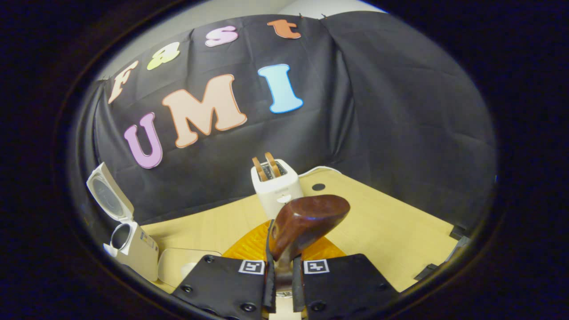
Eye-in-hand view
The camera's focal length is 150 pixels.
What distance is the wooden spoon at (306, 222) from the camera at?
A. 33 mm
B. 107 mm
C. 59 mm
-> C. 59 mm
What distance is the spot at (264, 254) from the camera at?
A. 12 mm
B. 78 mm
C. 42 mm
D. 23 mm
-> B. 78 mm
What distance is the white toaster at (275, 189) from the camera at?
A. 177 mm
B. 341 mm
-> B. 341 mm
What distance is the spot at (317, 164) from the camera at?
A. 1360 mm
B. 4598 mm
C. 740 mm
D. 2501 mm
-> C. 740 mm
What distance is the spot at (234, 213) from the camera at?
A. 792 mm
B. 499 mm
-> B. 499 mm
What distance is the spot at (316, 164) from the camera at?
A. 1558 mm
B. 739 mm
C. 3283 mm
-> B. 739 mm
